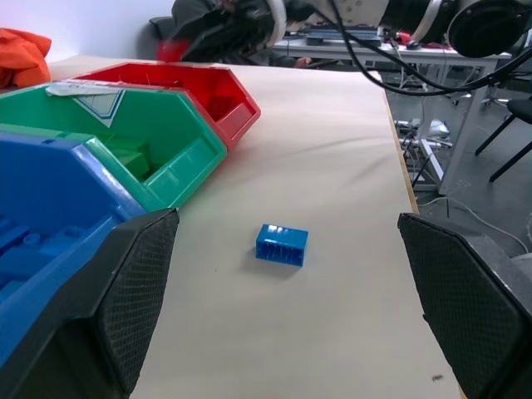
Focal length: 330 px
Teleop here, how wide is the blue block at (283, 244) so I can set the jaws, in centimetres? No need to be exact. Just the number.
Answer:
3
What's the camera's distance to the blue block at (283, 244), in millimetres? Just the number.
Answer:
206
